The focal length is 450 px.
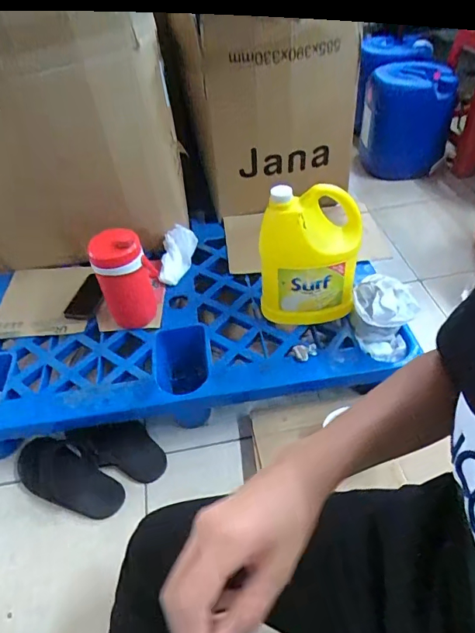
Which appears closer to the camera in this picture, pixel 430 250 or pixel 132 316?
pixel 132 316

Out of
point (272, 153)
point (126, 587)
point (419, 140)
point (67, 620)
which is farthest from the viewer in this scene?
point (419, 140)

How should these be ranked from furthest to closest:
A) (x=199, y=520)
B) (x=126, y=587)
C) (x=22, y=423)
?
(x=22, y=423), (x=126, y=587), (x=199, y=520)

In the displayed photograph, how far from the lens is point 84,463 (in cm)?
95.2

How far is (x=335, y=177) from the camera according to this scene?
1.256 m

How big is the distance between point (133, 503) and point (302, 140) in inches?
36.67

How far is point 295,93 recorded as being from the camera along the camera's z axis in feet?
3.452

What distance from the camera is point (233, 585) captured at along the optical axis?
10.92 inches

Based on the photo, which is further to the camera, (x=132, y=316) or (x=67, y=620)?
(x=132, y=316)

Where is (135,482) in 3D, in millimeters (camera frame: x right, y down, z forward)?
(-209, 341, 921)

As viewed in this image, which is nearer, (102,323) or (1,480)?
(1,480)

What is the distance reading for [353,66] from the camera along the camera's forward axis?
1.089 metres

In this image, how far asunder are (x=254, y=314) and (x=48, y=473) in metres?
0.565

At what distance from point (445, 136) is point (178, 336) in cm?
125.4

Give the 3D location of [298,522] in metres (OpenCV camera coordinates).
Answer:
(0.042, 0.141, 0.308)

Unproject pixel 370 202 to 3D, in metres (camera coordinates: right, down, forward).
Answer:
(0.443, -0.379, 1.500)

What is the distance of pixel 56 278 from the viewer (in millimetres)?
1271

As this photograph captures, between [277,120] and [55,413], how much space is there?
82.8 centimetres

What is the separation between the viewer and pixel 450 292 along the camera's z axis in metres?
1.265

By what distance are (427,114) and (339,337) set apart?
1.048m

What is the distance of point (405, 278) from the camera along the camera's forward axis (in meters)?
1.298

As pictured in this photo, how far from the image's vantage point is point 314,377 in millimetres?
908

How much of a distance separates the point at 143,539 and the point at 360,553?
12.76 inches
